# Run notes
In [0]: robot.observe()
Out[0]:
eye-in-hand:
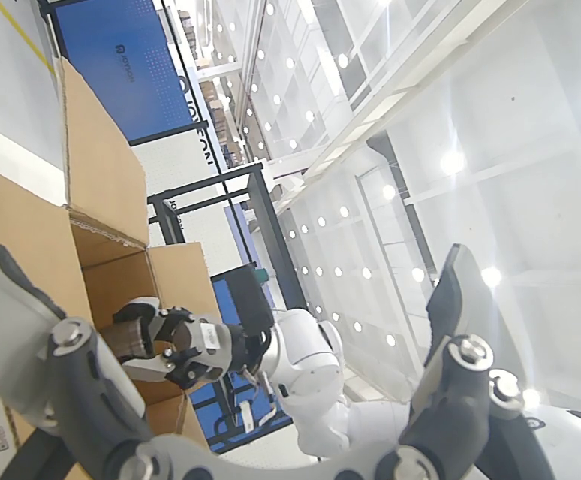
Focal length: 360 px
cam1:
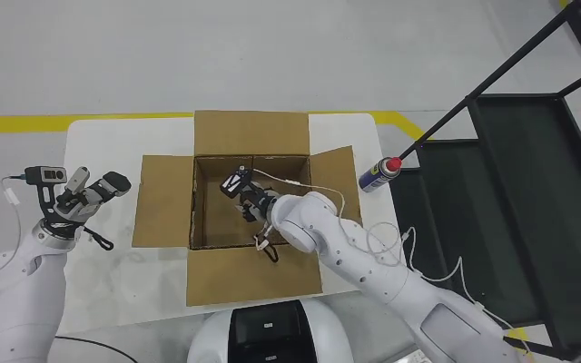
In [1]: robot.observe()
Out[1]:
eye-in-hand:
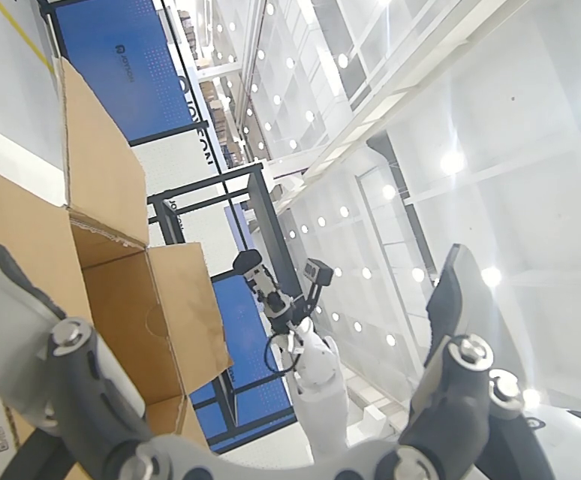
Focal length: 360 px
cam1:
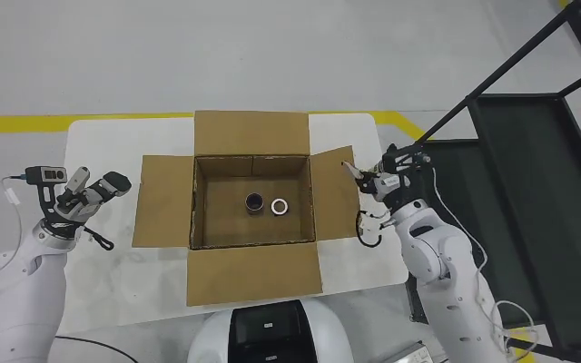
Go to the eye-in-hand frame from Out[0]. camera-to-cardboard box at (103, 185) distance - 32 centimeters
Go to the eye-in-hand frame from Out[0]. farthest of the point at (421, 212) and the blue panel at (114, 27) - the point at (421, 212)
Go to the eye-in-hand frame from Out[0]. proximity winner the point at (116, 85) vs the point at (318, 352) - the point at (318, 352)
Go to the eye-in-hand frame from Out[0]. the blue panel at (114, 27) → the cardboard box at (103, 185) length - 364 centimeters
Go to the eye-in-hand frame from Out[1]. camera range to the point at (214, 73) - 584 centimeters
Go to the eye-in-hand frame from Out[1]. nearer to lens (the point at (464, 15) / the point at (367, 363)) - the point at (464, 15)
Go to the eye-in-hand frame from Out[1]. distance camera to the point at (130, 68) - 311 centimeters
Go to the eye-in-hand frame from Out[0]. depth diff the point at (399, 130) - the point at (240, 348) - 570 centimeters
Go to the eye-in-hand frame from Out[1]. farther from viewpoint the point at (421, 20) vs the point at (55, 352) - the point at (421, 20)
